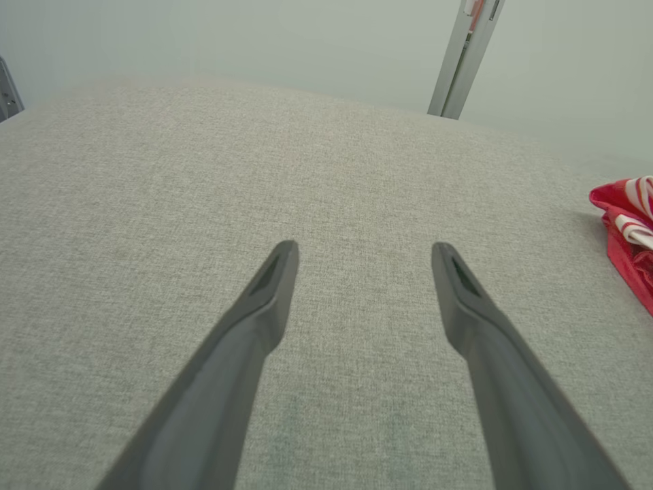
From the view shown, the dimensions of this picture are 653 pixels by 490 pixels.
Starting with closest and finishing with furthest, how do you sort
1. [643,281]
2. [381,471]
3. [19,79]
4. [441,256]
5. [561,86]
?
[441,256], [381,471], [643,281], [561,86], [19,79]

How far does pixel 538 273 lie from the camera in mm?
222

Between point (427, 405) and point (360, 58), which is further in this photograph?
point (360, 58)

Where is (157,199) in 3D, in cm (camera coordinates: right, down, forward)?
(-11.7, -3.2, 23.8)

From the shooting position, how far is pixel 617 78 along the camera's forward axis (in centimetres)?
62.4

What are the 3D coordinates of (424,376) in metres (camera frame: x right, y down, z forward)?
(0.052, 0.069, 0.172)

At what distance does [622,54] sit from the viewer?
59.2 cm

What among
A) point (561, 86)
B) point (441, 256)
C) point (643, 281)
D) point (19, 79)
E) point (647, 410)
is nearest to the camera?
point (441, 256)

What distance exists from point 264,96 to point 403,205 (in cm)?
23.7

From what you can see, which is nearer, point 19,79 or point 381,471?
point 381,471

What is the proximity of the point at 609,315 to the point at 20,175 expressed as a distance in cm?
42.8

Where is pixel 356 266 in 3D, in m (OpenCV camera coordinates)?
(0.020, 0.013, 0.213)

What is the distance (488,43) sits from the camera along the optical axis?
0.617 meters

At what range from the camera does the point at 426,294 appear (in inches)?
8.01

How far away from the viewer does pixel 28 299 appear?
18.0cm

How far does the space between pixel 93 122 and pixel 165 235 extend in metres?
0.182

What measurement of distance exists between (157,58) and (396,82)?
0.517 meters

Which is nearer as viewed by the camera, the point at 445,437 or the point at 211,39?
the point at 445,437

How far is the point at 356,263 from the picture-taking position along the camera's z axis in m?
0.214

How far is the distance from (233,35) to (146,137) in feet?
1.634

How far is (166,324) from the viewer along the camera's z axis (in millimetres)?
178

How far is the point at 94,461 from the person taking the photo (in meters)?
0.139

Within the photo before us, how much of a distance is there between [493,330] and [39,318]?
0.210 m
